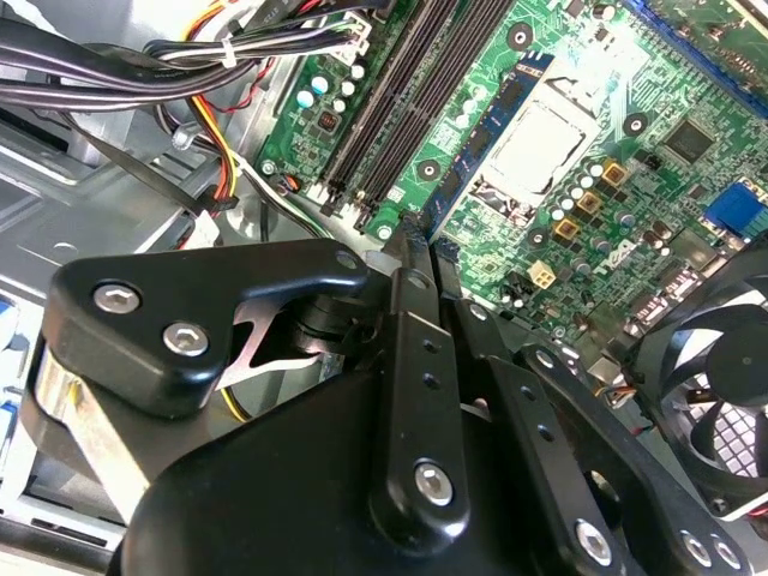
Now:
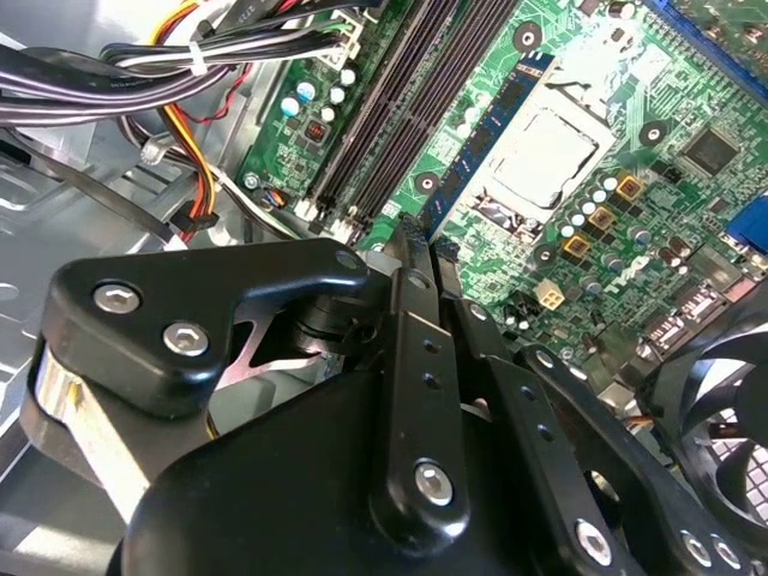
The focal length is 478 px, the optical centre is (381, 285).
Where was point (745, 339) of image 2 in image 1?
[720, 311]
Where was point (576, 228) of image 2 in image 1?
[566, 212]
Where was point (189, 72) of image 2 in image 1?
[220, 65]
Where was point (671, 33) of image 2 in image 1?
[649, 32]
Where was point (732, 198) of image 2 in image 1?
[710, 185]
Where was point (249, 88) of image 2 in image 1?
[267, 82]
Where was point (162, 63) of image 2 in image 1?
[198, 56]
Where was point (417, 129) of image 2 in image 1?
[419, 119]
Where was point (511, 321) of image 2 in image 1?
[507, 299]
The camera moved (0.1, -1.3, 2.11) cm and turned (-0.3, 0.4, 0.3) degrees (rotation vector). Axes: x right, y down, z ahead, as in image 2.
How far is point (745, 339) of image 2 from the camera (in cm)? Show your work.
Match in image 1: (720, 311)
Lens distortion: small
With the camera's turn undone = (720, 311) rotated by (0.3, -0.4, -0.3) degrees = (715, 307)
Parallax in y = 307 - 339 = -32 px
Pixels from centre = 307 - 285 = 22 px
Depth = (focal length * move down - pixels from centre * move ahead) / parallax = (478 * (-1.3) - 22 * 2.11) / (-32) = (-621.4 - 46.42) / (-32) = -667.82 / (-32) = 20.9 cm
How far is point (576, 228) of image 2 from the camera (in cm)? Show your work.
Match in image 1: (566, 212)
Lens distortion: small
With the camera's turn undone = (566, 212) rotated by (0.3, -0.4, -0.3) degrees = (562, 209)
Parallax in y = 209 - 228 = -19 px
Pixels from centre = 209 - 285 = -76 px
Depth = (focal length * move down - pixels from centre * move ahead) / parallax = (478 * (-1.3) - (-76) * 2.11) / (-19) = (-621.4 - (-160.36)) / (-19) = -461.04 / (-19) = 24.3 cm
